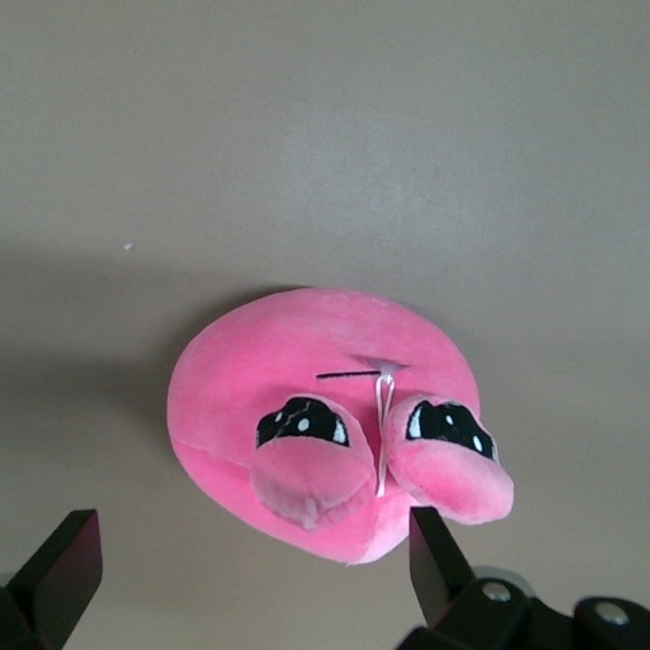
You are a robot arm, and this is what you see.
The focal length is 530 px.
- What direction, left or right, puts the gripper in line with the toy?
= right
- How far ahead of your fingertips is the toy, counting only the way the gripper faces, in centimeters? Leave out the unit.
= 6.5
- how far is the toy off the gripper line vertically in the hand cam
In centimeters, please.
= 1.8 up
